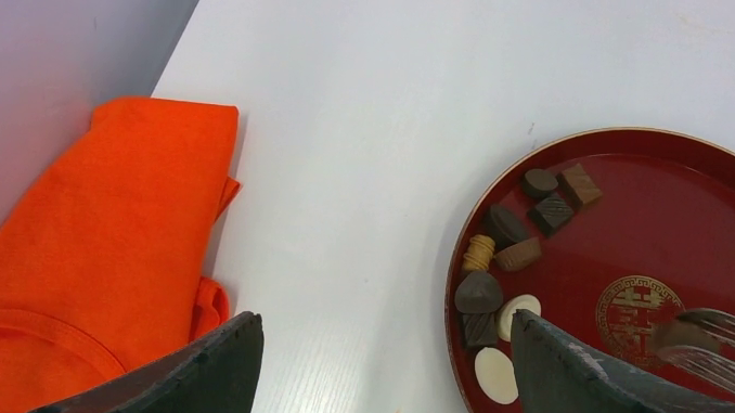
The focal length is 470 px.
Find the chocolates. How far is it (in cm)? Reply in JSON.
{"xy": [503, 261], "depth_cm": 34.8}
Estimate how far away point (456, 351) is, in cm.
33.3
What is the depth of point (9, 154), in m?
0.33
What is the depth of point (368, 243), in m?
0.37
